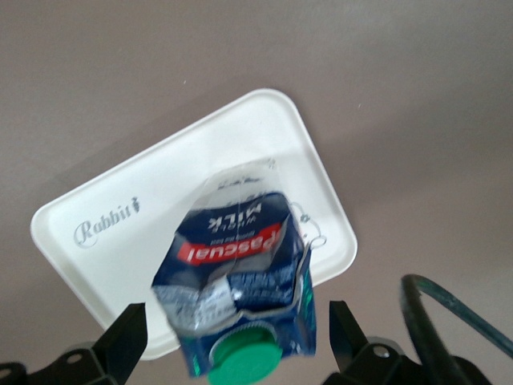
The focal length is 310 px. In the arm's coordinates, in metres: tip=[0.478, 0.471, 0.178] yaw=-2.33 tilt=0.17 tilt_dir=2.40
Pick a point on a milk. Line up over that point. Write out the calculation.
Milk: pixel (241, 273)
Where the gripper would land: (238, 306)
Error right in the picture ~ 0.004 m
Error up in the picture ~ 0.031 m
Picture right, in the arm's axes = (cos(yaw), sin(yaw)) = (cos(-2.33), sin(-2.33)) = (-0.688, -0.725)
Picture up, in the arm's axes = (-sin(yaw), cos(yaw)) = (0.725, -0.688)
Move = error right * picture right + error up * picture up = 0.004 * (-0.688, -0.725) + 0.031 * (0.725, -0.688) = (0.020, -0.024) m
Target = tip + move = (0.478, 0.471) + (0.020, -0.024) = (0.498, 0.447) m
Distance to move = sqrt(0.020**2 + (-0.024)**2) = 0.031 m
Already lined up (within 0.02 m)? 0.031 >= 0.02, so no
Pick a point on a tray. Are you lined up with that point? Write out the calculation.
Tray: pixel (97, 265)
Where the gripper would land: (238, 306)
Error right in the picture ~ -0.165 m
Error up in the picture ~ -0.066 m (measured parallel to the ground, though from here the point appears above the landing spot)
Picture right, in the arm's axes = (cos(yaw), sin(yaw)) = (cos(-2.33), sin(-2.33)) = (-0.688, -0.725)
Picture up, in the arm's axes = (-sin(yaw), cos(yaw)) = (0.725, -0.688)
Move = error right * picture right + error up * picture up = -0.165 * (-0.688, -0.725) + (-0.066) * (0.725, -0.688) = (0.066, 0.165) m
Target = tip + move = (0.478, 0.471) + (0.066, 0.165) = (0.544, 0.636) m
Distance to move = sqrt(0.066**2 + 0.165**2) = 0.178 m
Lined up (within 0.02 m)? 0.178 >= 0.02, so no
